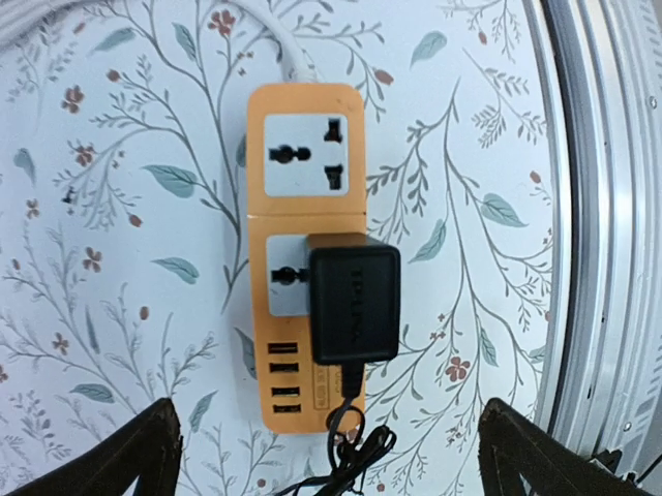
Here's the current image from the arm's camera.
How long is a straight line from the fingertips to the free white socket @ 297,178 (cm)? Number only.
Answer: 9.2
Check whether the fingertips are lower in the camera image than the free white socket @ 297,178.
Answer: yes
